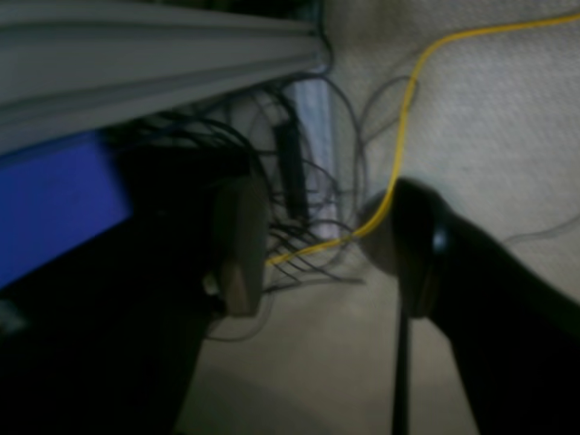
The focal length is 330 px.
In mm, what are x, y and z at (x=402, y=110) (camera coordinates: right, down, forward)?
(223, -212, 632)

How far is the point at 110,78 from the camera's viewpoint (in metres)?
0.222

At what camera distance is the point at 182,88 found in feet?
0.915

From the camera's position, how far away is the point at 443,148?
0.637 m

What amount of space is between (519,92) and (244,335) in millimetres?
988

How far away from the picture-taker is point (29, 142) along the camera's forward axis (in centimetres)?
17.2

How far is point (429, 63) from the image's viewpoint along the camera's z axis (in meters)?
0.580

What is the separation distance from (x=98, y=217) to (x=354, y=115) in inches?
22.89

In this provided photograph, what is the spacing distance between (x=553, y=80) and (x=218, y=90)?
22.57 inches

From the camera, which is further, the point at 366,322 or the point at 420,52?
the point at 366,322

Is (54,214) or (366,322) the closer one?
(54,214)

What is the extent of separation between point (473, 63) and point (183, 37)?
1.690 feet

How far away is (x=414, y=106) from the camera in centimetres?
62.1

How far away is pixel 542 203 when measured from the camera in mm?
614

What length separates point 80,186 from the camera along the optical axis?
0.552 feet

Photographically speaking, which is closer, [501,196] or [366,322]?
[501,196]

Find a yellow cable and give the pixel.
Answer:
(405, 108)

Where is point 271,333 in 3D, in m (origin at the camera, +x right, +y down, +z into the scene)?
(-0.054, 0.364, 1.050)
